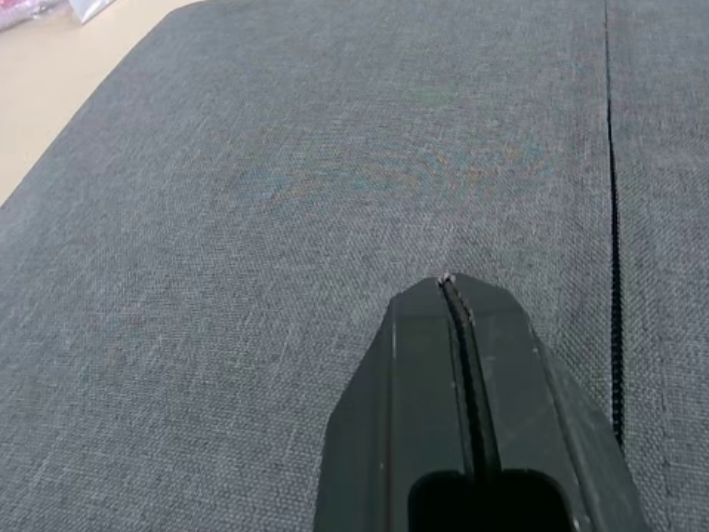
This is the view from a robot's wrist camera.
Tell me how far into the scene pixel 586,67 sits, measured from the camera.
Roughly 14.1 centimeters
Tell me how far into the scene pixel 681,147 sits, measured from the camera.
Roughly 11.5 centimeters
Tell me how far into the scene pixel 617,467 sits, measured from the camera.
Roughly 5.9 centimeters
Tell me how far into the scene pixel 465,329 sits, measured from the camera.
Roughly 7.8 centimeters
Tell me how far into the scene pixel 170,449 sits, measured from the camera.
Roughly 10.1 centimeters
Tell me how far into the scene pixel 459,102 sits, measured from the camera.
Roughly 14.0 centimeters
